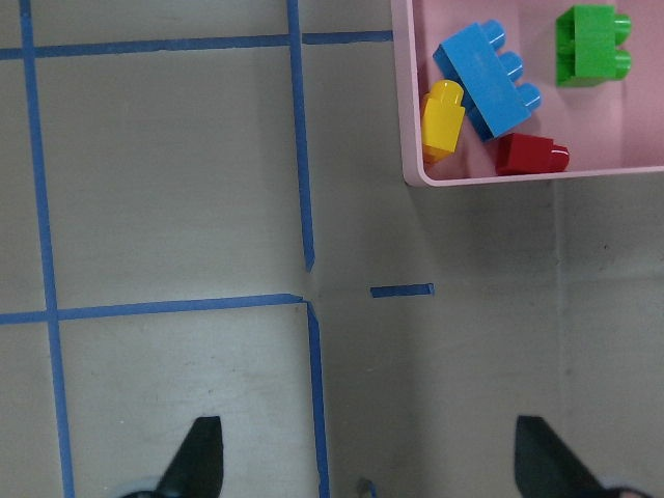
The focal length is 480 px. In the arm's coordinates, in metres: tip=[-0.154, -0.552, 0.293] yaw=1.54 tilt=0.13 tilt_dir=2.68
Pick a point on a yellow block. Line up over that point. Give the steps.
Yellow block: at (443, 113)
Going straight down, the gripper lands at: (334, 312)
Offset right in the image ≈ 0.094 m
Offset up in the image ≈ 0.173 m
Image right, in the arm's axes = (cos(yaw), sin(yaw)) = (cos(1.54), sin(1.54)) = (0.031, 1.000)
Image up, in the arm's axes = (-sin(yaw), cos(yaw)) = (-1.000, 0.031)
Move = offset right × image right + offset up × image up = 0.094 × (0.031, 1.000) + 0.173 × (-1.000, 0.031) = (-0.170, 0.099) m
Goal = tip + move = (-0.154, -0.552) + (-0.170, 0.099) = (-0.324, -0.453) m
Distance to move = √((-0.170)² + 0.099²) = 0.197 m
Lined up before the move (within 0.02 m)? 0.197 ≥ 0.02, so no
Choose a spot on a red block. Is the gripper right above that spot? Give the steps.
Red block: at (524, 155)
Going straight down, the gripper lands at: (334, 312)
Offset right in the image ≈ 0.169 m
Offset up in the image ≈ 0.140 m
Image right, in the arm's axes = (cos(yaw), sin(yaw)) = (cos(1.54), sin(1.54)) = (0.031, 1.000)
Image up, in the arm's axes = (-sin(yaw), cos(yaw)) = (-1.000, 0.031)
Move = offset right × image right + offset up × image up = 0.169 × (0.031, 1.000) + 0.140 × (-1.000, 0.031) = (-0.135, 0.173) m
Goal = tip + move = (-0.154, -0.552) + (-0.135, 0.173) = (-0.289, -0.379) m
Distance to move = √((-0.135)² + 0.173²) = 0.219 m
Lined up (within 0.02 m)? 0.219 ≥ 0.02, so no
